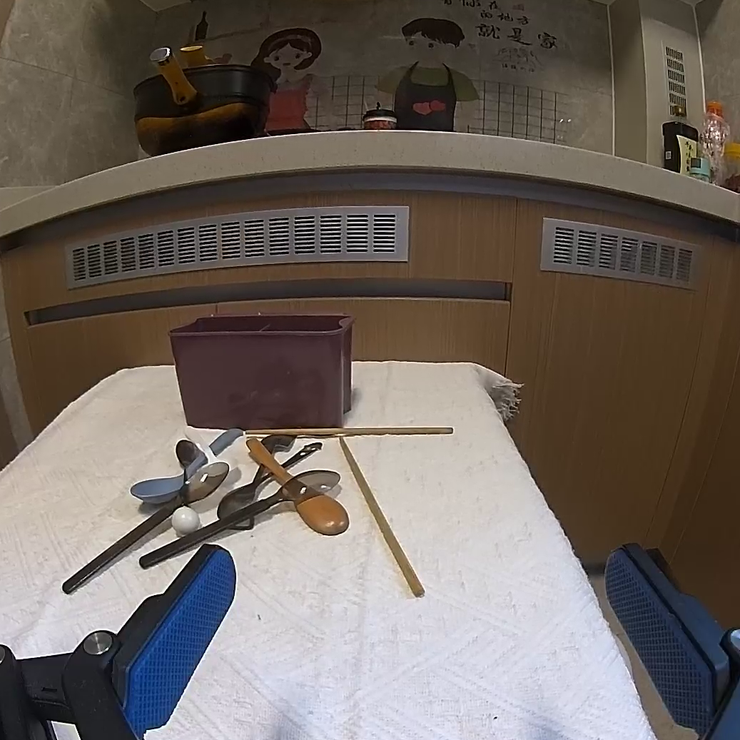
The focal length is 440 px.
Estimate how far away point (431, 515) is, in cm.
31.6
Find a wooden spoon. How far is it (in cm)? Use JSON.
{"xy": [321, 512], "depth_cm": 29.9}
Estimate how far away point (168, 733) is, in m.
0.141
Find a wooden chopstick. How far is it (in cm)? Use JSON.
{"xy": [293, 431], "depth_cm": 41.6}
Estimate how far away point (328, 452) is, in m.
0.396
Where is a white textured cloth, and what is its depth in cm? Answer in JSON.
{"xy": [345, 714], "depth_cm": 16.9}
